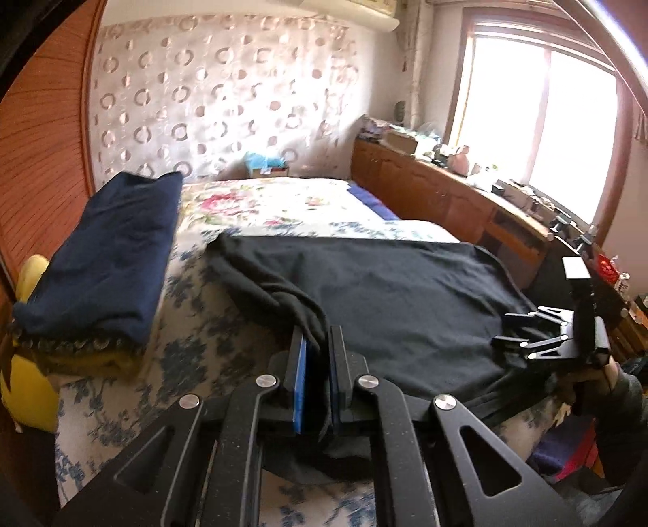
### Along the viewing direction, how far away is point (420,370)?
Approx. 214 millimetres

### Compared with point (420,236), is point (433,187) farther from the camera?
Yes

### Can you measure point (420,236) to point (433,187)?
Approx. 1301 millimetres

